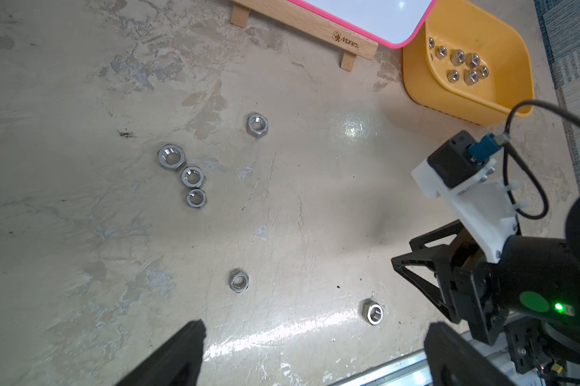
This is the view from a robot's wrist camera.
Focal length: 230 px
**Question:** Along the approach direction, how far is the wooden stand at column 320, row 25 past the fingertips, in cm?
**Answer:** Around 26.8 centimeters forward.

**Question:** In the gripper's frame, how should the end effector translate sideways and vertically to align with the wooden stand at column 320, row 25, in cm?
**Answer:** It's 0.2 centimeters right and 13.8 centimeters up in the gripper's frame.

